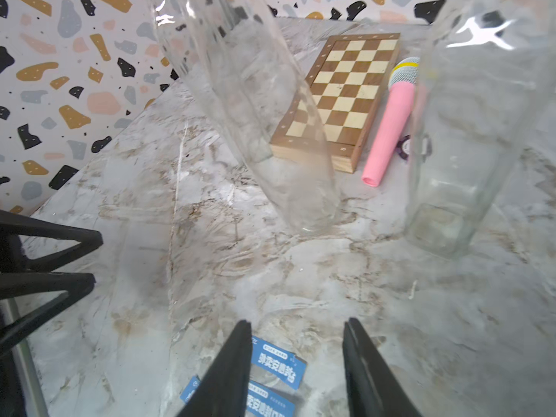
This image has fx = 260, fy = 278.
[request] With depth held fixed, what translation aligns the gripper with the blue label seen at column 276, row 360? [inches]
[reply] left 0.8 / down 6.1
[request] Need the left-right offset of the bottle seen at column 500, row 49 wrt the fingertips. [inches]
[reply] right 3.2
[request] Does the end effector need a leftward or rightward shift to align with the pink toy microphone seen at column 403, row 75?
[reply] right
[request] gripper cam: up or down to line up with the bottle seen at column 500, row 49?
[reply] up
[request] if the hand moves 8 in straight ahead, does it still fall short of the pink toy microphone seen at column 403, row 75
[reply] yes
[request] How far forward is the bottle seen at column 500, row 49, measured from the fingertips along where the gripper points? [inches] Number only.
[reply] 2.1
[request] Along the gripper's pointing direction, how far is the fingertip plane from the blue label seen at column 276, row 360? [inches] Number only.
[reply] 3.3
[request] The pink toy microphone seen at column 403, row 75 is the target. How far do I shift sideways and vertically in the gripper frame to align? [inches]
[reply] right 5.2 / up 2.4
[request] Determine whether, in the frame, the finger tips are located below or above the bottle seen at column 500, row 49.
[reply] below
